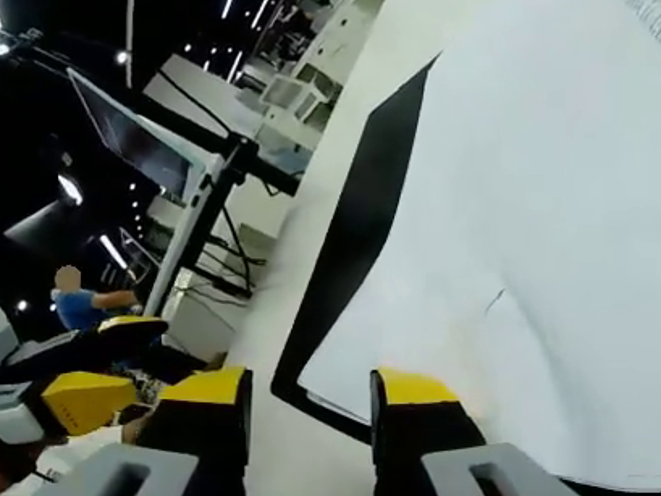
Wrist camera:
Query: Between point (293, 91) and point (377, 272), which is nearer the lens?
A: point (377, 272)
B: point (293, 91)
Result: A
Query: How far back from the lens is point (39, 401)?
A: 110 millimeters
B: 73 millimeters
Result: A
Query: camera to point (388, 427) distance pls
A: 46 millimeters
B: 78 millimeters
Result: B
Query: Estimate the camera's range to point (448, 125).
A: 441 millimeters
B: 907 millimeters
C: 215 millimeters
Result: C
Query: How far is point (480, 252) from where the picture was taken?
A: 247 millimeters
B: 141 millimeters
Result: B
